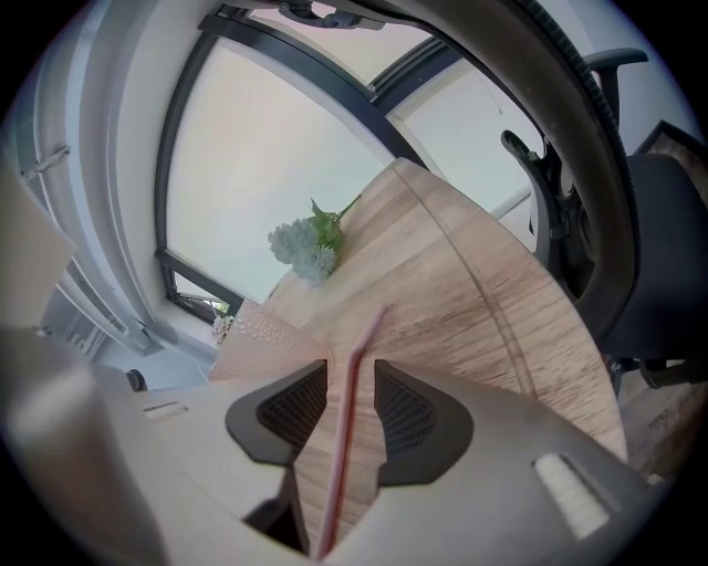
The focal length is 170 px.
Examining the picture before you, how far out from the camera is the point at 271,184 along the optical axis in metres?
0.74

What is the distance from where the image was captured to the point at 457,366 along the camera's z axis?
0.07 m

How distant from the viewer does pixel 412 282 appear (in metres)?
0.13

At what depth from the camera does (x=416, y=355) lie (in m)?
0.10

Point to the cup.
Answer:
(260,333)

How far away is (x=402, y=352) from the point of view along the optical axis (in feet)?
0.35

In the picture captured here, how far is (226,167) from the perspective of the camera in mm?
653

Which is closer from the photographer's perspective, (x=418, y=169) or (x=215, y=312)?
(x=418, y=169)

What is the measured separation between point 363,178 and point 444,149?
39.1 centimetres

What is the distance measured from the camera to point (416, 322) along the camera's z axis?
11.0cm

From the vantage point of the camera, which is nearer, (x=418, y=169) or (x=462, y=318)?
(x=462, y=318)

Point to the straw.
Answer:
(345, 432)

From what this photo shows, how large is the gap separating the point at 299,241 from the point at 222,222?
1.04 m

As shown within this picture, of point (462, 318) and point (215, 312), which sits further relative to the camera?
point (215, 312)

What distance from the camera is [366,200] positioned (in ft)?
1.16

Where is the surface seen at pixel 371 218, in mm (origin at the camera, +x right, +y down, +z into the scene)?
(29, -108, 275)

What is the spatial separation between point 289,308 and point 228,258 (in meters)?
1.10

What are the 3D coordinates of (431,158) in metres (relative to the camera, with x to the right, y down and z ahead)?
(0.346, -0.547, 0.608)

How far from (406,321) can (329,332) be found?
10.5 centimetres
